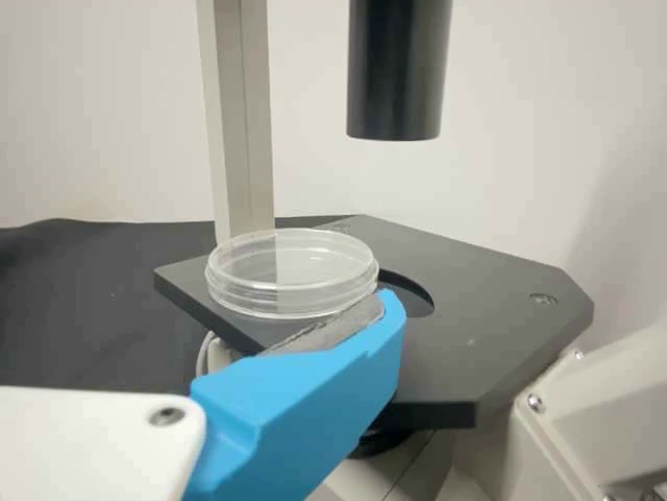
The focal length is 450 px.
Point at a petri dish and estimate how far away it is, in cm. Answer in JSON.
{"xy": [290, 273], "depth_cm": 24.4}
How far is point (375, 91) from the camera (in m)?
0.200
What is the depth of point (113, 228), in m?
0.936
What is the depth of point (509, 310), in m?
0.216
